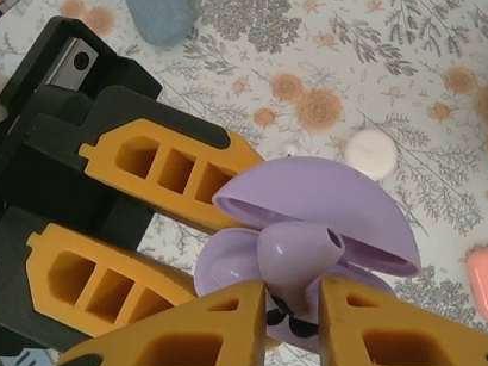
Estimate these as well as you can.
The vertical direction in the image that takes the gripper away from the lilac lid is down.
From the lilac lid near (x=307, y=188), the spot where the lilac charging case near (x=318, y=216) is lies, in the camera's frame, 2 millimeters right, 5 millimeters down and 3 millimeters back.
